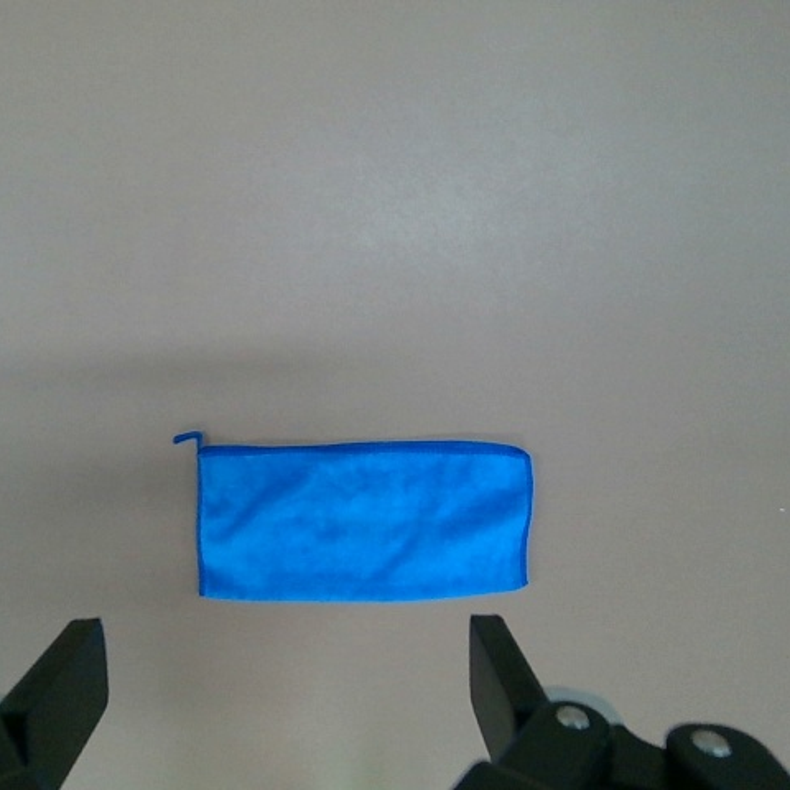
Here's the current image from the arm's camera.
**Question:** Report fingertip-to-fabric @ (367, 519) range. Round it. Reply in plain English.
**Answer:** 42 cm.

